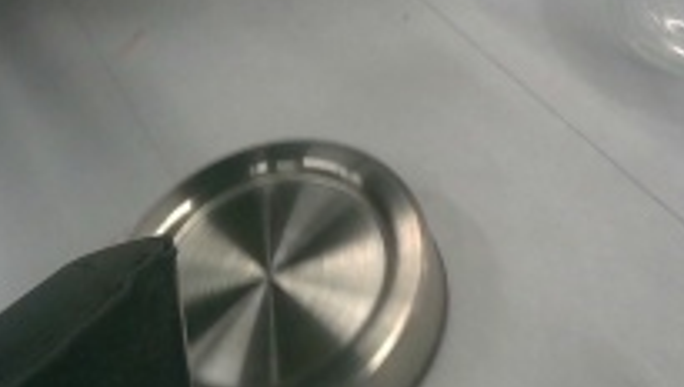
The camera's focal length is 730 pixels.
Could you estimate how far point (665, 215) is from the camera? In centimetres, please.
16.2 centimetres.
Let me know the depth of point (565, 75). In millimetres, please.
196 millimetres.
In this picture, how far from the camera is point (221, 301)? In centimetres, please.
16.0 centimetres.
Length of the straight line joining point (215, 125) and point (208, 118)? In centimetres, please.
0.4 centimetres.
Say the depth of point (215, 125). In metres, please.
0.219 metres.
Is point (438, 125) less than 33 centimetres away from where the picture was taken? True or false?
True.
